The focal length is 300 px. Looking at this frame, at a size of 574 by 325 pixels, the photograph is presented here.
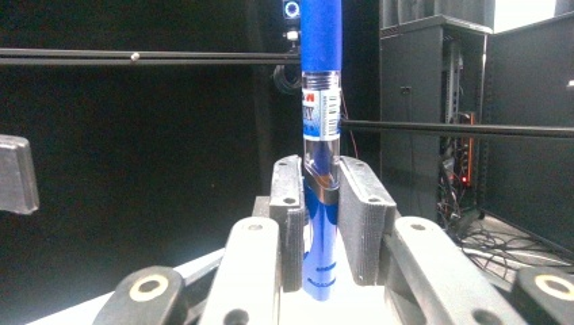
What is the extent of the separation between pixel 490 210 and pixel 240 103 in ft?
5.24

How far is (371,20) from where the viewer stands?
1.19 m

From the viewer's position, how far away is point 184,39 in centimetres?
105.6

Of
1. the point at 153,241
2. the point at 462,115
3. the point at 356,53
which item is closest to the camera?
the point at 153,241

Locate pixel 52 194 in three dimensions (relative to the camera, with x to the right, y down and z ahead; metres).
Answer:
(-0.722, 0.098, 0.897)

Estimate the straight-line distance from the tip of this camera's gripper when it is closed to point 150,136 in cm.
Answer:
106.6

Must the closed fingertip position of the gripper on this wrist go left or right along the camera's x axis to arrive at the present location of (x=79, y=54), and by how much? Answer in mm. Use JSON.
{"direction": "left", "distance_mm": 591}

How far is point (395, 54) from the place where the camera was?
4.610 feet

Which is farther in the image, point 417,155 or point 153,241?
point 417,155

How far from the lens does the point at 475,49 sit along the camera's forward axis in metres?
1.66

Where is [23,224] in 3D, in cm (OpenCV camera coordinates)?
(-78.3, 18.4, 86.9)

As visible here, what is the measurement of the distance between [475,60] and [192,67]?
5.122 ft

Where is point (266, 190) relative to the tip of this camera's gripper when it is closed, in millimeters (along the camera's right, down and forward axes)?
(-107, 123, 1264)

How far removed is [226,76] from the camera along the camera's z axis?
119.3 cm

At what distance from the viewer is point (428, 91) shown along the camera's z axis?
52.06 inches

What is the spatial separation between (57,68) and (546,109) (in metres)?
2.00

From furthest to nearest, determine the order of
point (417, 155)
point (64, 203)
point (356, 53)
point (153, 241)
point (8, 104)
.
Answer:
1. point (417, 155)
2. point (356, 53)
3. point (153, 241)
4. point (64, 203)
5. point (8, 104)

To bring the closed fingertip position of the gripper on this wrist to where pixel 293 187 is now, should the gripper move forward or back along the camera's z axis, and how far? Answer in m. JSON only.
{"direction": "back", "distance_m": 0.032}

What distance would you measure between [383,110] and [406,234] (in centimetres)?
155.1

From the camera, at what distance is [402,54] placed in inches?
54.40

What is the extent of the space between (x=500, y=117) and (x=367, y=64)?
0.95m

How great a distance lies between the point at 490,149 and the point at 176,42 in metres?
1.76

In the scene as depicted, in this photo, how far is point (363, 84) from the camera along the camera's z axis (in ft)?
4.17

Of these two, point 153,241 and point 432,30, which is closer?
point 153,241

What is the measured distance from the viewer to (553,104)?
1.38m

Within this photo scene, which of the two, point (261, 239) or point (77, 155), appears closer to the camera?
point (261, 239)

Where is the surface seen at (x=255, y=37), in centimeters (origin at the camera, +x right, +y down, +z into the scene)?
(-13.2, -51.8, 121.5)
